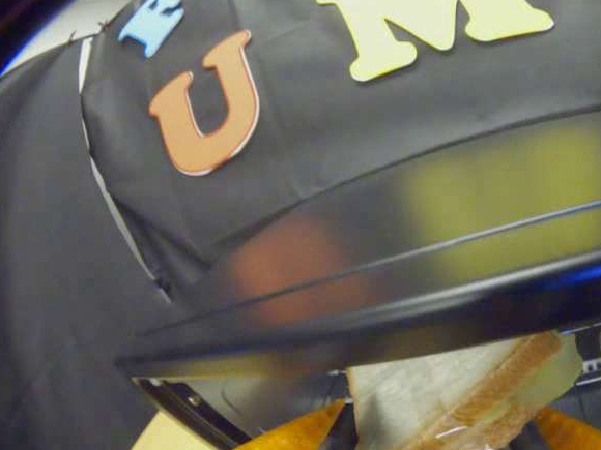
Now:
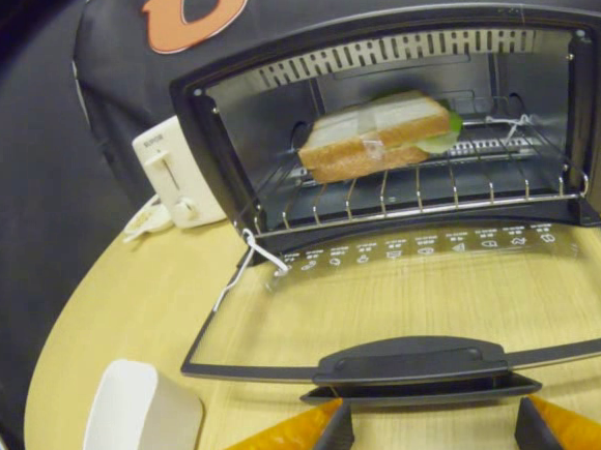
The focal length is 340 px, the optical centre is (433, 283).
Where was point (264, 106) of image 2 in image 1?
hidden
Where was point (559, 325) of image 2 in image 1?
out of view
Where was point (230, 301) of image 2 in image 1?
out of view
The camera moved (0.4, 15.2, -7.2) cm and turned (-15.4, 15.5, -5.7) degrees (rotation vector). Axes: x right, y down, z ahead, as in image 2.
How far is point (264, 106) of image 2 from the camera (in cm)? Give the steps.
In image 1: hidden, so can't triangulate
Depth by eye ≈ 22.0 cm
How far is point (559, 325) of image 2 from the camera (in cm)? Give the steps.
In image 1: out of view, so can't triangulate
Depth by eye ≈ 17.5 cm
